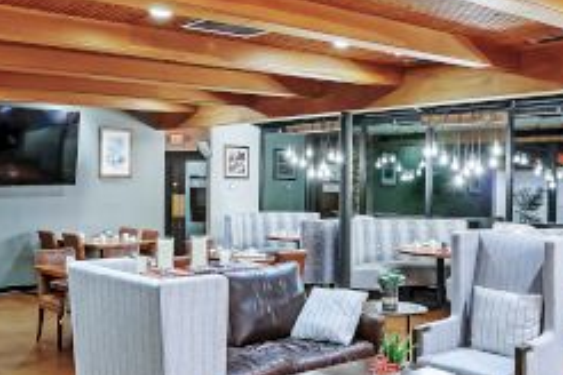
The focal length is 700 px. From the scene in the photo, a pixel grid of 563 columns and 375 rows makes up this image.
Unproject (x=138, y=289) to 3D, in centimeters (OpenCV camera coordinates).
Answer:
(-52, 37, 246)

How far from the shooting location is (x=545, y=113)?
29.2 feet

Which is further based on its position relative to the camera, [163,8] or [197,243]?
[197,243]

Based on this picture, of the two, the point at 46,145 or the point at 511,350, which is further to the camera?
the point at 46,145

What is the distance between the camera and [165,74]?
691cm

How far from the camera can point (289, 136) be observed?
41.3 feet

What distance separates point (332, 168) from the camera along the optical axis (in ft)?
39.0

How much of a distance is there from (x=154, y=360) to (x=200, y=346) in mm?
173

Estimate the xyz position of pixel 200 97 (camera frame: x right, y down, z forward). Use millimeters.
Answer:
(-1117, -1214, 9357)

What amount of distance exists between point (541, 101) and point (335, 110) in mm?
2572

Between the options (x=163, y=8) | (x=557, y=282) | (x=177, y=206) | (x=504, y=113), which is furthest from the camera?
(x=177, y=206)

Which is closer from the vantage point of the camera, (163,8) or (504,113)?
(163,8)

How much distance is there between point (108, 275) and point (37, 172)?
7.52 m

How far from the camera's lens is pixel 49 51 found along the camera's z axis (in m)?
6.05

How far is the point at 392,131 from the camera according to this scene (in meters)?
11.2

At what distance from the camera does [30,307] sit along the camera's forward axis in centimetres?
844

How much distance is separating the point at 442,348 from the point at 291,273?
3.88ft

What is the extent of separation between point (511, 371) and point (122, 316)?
2781mm

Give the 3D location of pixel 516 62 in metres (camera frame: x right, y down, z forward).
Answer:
(2.08, -1.11, 6.49)

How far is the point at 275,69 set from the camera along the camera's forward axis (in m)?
6.42

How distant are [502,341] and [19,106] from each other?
23.4 ft

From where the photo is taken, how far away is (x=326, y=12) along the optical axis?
4.67 m

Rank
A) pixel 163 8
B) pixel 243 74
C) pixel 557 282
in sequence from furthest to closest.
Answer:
pixel 243 74, pixel 557 282, pixel 163 8
